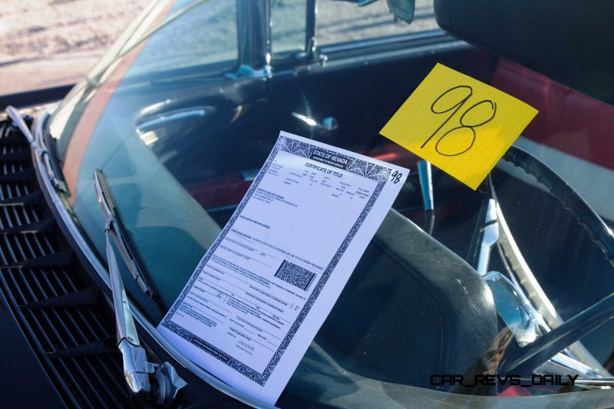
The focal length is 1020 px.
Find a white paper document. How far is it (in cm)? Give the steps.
Pixel: (280, 263)
Edges: (209, 371), (354, 155)
Size in the image = √((354 − 209)² + (371 − 155)²) = 260 px
Physical size ≈ 27.7 cm
Depth = focal length × physical size ÷ size in the image = 1020 × 27.7 ÷ 260 = 108.7 cm
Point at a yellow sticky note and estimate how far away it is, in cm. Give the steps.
Pixel: (458, 123)
Edges: (391, 119), (521, 130)
Size in the image = √((521 − 391)² + (130 − 119)²) = 130 px
Physical size ≈ 13.9 cm
Depth = focal length × physical size ÷ size in the image = 1020 × 13.9 ÷ 130 = 109.1 cm
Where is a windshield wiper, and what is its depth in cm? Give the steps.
Pixel: (126, 318)
Edges: (94, 171), (160, 404)
Size in the image = √((160 − 94)² + (404 − 171)²) = 242 px
Physical size ≈ 24.8 cm
Depth = focal length × physical size ÷ size in the image = 1020 × 24.8 ÷ 242 = 104.5 cm
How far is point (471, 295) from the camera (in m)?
1.085
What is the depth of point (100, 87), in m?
1.572
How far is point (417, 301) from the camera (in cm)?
109.9
